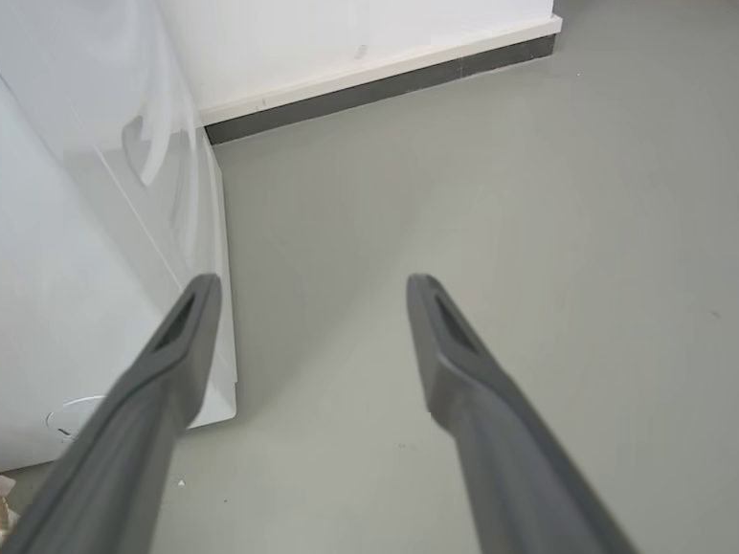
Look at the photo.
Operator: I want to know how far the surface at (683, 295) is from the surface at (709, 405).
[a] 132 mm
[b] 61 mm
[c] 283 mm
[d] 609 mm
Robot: [a]
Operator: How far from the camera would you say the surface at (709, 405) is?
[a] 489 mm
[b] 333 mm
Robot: [a]
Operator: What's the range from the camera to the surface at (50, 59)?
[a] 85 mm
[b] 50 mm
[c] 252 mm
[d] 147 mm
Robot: [c]
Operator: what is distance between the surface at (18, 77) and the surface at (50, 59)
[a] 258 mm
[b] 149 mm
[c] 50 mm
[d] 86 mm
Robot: [c]
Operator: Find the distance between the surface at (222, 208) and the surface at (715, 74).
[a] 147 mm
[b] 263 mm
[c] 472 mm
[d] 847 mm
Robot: [d]
